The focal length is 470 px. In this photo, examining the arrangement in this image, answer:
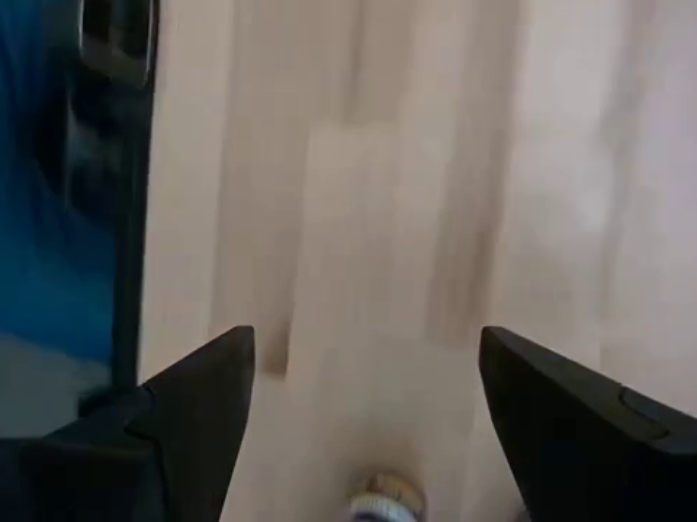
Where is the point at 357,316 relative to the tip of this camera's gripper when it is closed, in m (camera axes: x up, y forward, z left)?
(-0.009, 0.124, 0.000)

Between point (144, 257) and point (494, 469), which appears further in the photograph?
point (144, 257)

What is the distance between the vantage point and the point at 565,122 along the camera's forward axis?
20.5 cm

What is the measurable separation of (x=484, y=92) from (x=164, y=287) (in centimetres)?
19.3

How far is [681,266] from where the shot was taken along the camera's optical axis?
199mm

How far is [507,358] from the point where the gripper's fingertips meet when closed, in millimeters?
31

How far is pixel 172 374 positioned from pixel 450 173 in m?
0.172

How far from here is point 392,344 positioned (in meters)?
0.230

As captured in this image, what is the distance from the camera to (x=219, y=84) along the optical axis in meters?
0.242

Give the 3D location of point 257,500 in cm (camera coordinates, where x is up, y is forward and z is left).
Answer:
(-13.2, 25.5, 5.0)

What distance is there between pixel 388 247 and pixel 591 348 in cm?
9.9

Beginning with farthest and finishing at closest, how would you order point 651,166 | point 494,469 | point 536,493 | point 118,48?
point 118,48, point 494,469, point 651,166, point 536,493

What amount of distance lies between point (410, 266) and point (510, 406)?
0.135m

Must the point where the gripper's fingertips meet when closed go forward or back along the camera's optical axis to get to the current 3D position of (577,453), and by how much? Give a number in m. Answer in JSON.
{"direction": "back", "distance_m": 0.037}

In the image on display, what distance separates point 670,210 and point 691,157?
0.88 inches

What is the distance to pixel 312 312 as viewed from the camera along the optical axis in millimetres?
239

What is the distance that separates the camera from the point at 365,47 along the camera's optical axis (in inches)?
8.78

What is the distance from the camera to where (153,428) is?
59 mm

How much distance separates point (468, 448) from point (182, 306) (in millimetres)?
166

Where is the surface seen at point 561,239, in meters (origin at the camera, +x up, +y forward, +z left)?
(0.009, 0.209, -0.092)

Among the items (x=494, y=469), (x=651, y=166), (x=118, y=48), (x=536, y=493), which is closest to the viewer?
(x=536, y=493)

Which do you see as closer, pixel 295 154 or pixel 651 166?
pixel 651 166

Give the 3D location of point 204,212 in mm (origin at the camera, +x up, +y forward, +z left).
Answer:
(26, 250, 78)

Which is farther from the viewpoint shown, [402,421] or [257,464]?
[257,464]

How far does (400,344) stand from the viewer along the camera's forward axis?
23.0 centimetres

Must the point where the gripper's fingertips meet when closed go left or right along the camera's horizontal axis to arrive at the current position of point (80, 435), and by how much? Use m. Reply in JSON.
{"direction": "left", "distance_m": 0.038}

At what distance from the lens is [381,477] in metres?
0.234
